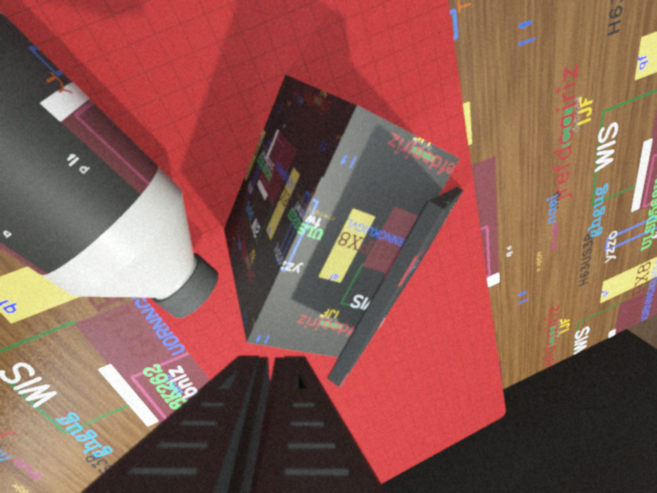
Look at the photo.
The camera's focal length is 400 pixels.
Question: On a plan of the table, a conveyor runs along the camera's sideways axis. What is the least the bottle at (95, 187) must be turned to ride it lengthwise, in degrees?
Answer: 56 degrees

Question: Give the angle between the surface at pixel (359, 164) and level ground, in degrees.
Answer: 0 degrees

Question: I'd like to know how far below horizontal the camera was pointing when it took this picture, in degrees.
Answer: 57 degrees

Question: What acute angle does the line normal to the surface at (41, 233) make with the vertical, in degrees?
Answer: 8 degrees

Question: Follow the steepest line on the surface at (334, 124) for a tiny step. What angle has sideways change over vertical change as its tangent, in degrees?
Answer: 0 degrees

